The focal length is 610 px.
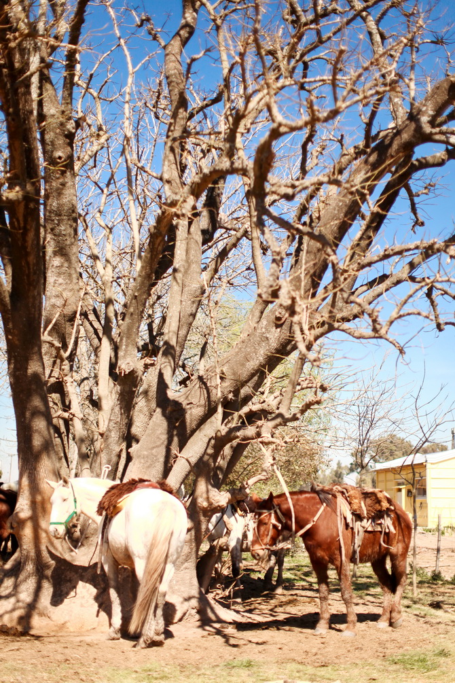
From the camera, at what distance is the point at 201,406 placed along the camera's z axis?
7211 millimetres

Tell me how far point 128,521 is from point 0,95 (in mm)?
4100

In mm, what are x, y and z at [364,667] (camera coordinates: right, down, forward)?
(1234, 2940, 5531)

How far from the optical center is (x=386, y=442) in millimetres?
14141

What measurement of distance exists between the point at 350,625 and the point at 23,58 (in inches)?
266

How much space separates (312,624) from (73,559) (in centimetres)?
307

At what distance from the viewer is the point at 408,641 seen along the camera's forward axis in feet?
21.9

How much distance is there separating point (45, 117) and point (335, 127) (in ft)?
13.4

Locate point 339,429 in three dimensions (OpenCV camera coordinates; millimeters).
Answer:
(2057, 1613, 11289)

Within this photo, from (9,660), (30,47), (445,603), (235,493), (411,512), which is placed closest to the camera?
(9,660)

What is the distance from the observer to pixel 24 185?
5.50 m

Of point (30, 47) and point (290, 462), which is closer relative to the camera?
point (30, 47)

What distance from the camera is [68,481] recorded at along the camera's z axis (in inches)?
253

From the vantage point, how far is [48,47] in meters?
6.86

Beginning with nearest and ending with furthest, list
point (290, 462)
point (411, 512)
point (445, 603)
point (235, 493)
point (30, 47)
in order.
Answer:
point (30, 47) < point (235, 493) < point (445, 603) < point (290, 462) < point (411, 512)

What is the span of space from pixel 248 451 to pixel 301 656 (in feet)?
23.6

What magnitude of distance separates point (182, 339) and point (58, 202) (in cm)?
230

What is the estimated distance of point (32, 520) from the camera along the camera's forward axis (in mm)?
6551

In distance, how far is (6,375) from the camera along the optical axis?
485 inches

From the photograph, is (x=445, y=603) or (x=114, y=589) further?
(x=445, y=603)

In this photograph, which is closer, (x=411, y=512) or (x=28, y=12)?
(x=28, y=12)

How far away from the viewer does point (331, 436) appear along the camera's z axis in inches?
369

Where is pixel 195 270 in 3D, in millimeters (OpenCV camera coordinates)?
(-414, -935, 8039)
